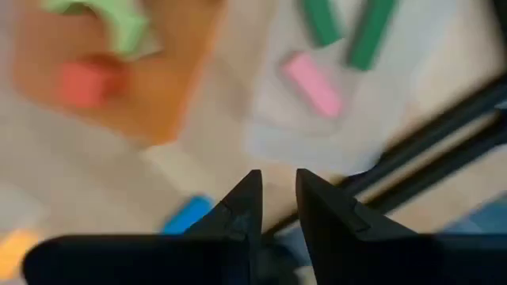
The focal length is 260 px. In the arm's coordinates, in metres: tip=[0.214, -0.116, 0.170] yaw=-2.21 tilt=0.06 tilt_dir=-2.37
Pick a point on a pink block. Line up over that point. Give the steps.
Pink block: pixel (312, 83)
Spot straight below the gripper: (253, 98)
Error right in the picture ≈ 0.059 m
Error up in the picture ≈ 0.018 m
Picture right, in the arm's axes = (cos(yaw), sin(yaw)) = (cos(-2.21), sin(-2.21)) = (-0.597, -0.803)
Picture up, in the arm's axes = (-sin(yaw), cos(yaw)) = (0.803, -0.597)
Move = error right × picture right + error up × picture up = 0.059 × (-0.597, -0.803) + 0.018 × (0.803, -0.597) = (-0.021, -0.058) m
Goal = tip + move = (0.214, -0.116) + (-0.021, -0.058) = (0.193, -0.174) m
Length of the move = √((-0.021)² + (-0.058)²) = 0.062 m
Lined up already (within 0.02 m)? 0.062 ≥ 0.02, so no
